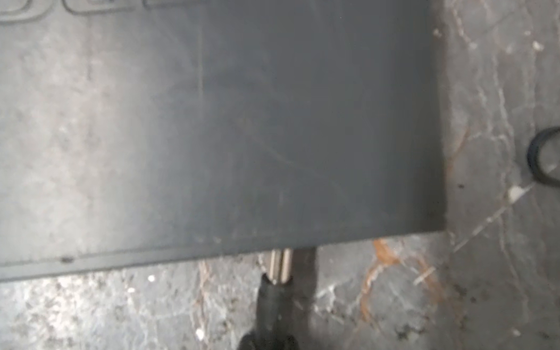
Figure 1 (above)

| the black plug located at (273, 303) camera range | 8.8 centimetres |
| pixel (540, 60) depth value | 9.6 centimetres |
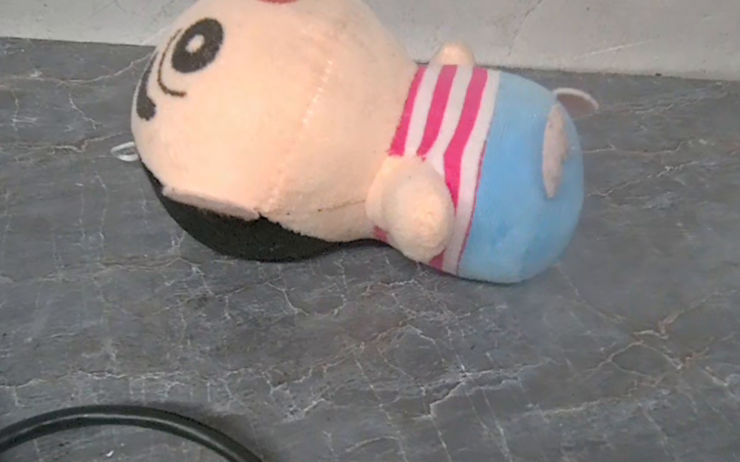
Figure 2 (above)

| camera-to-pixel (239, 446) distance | 18.5 centimetres |
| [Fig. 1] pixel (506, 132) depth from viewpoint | 9.8 centimetres |
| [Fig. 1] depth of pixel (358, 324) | 10.1 centimetres |
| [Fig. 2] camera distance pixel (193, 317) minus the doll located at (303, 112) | 3.4 centimetres |
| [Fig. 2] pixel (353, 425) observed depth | 20.6 centimetres |
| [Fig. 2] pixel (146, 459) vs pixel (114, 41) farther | pixel (114, 41) |
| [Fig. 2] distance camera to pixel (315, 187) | 21.7 centimetres |
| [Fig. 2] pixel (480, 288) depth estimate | 25.7 centimetres |
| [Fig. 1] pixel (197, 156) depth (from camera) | 7.7 centimetres |
